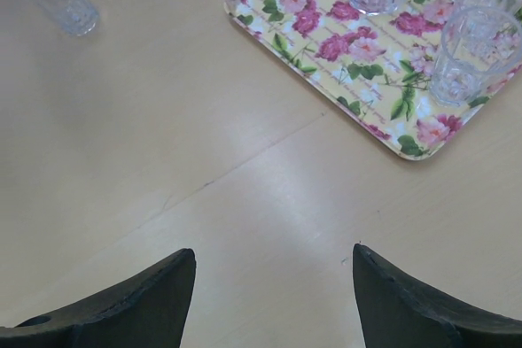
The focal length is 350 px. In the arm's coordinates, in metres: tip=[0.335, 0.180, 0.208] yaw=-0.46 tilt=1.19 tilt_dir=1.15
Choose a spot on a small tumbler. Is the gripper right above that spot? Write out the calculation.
Small tumbler: pixel (483, 39)
Spot straight below the gripper: (301, 292)
Offset right in the picture ≈ 0.194 m
Offset up in the picture ≈ 0.249 m
Picture right, in the arm's axes = (cos(yaw), sin(yaw)) = (cos(-0.46), sin(-0.46)) = (0.896, -0.444)
Picture up, in the arm's axes = (-sin(yaw), cos(yaw)) = (0.444, 0.896)
Move = offset right × picture right + offset up × picture up = 0.194 × (0.896, -0.444) + 0.249 × (0.444, 0.896) = (0.284, 0.137) m
Target = tip + move = (0.335, 0.180) + (0.284, 0.137) = (0.619, 0.317) m
Length of the move = √(0.284² + 0.137²) = 0.315 m
Lined up (within 0.02 m)? 0.315 ≥ 0.02, so no
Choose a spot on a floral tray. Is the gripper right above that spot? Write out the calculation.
Floral tray: pixel (369, 63)
Spot straight below the gripper: (301, 292)
Offset right in the picture ≈ 0.077 m
Offset up in the picture ≈ 0.232 m
Picture right, in the arm's axes = (cos(yaw), sin(yaw)) = (cos(-0.46), sin(-0.46)) = (0.896, -0.444)
Picture up, in the arm's axes = (-sin(yaw), cos(yaw)) = (0.444, 0.896)
Move = offset right × picture right + offset up × picture up = 0.077 × (0.896, -0.444) + 0.232 × (0.444, 0.896) = (0.172, 0.174) m
Target = tip + move = (0.335, 0.180) + (0.172, 0.174) = (0.507, 0.354) m
Length of the move = √(0.172² + 0.174²) = 0.245 m
Lined up (within 0.02 m)? 0.245 ≥ 0.02, so no
